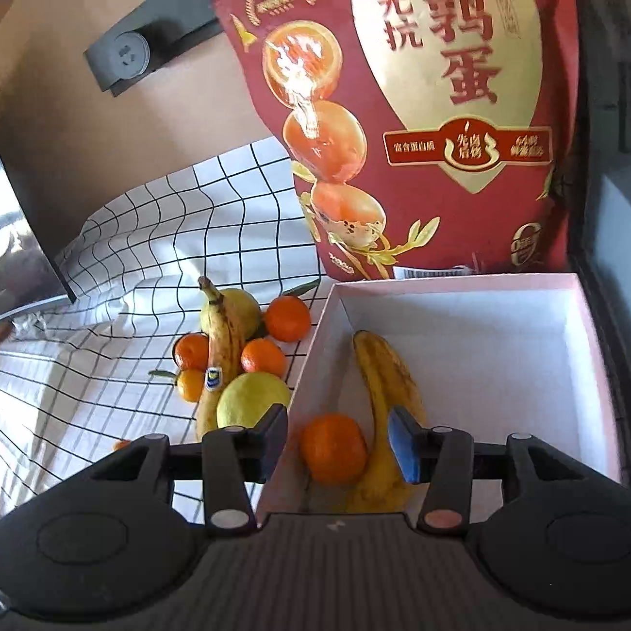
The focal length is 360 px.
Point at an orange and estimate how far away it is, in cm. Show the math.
Location: (334, 448)
Endpoints: (300, 454), (366, 445)
Span in the image = √((366 − 300)² + (454 − 445)²) = 67 px
True span ≈ 4.4 cm
Distance = focal length × true span ÷ span in the image = 360 × 4.4 ÷ 67 = 23.6 cm
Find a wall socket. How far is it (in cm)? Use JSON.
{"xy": [139, 49], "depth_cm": 25.8}
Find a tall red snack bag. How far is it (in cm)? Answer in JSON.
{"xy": [430, 136], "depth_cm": 21.6}
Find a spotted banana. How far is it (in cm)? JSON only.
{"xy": [219, 359], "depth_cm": 31.8}
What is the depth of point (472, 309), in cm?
27.2
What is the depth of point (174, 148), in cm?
38.9
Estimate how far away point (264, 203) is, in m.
0.428
